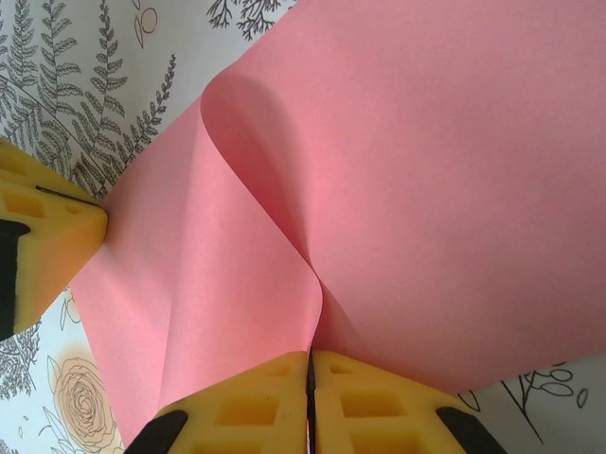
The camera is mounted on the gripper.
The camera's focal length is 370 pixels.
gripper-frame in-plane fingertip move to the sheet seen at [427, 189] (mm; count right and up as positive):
+25, +46
